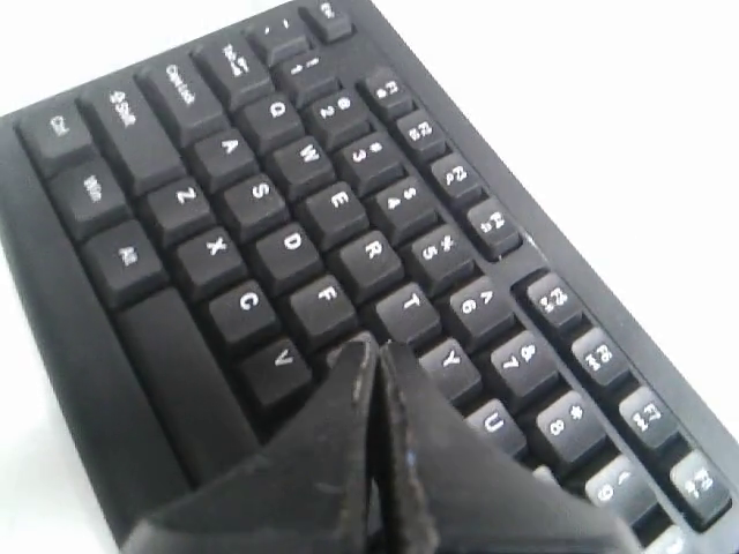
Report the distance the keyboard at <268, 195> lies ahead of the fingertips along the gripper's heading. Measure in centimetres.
6.2 cm
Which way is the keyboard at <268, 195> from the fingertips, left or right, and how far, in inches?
Left by 1.2 in
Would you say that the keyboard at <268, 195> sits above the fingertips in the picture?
Yes
